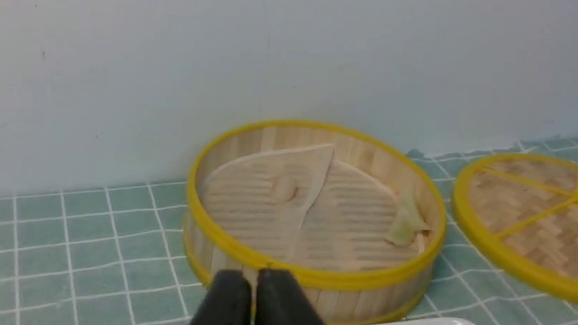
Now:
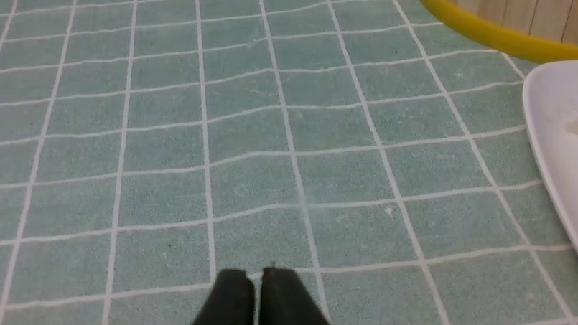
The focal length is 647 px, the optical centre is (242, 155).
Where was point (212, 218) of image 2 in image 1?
out of view
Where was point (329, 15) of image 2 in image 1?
[121, 274]
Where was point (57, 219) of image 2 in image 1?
out of view
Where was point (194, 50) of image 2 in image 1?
[12, 309]
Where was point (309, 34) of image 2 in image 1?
[104, 294]
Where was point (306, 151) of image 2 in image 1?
out of view
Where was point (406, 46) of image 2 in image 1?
[174, 306]
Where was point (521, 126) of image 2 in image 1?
out of view
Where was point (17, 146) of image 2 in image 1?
out of view
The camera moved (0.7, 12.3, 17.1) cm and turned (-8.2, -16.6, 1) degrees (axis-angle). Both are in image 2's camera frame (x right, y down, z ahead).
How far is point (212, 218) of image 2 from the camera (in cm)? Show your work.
In image 1: out of view, so can't triangulate
Depth by eye ≈ 32.1 cm
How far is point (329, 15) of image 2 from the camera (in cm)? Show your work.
In image 1: (121, 274)
Lens distortion: small
Without the rotation = (121, 274) rotated by (8.2, 16.6, -1) degrees = (312, 179)
Shift in y = 179 - 15 = 164 px
Pixels from centre = 179 - 155 = 24 px
Depth = (focal length · move down - pixels from centre · move ahead) / shift = (647 · 12.3 - 24 · 17.1) / 164 = (7958.1 - 410.4) / 164 = 7547.7 / 164 = 46.0 cm
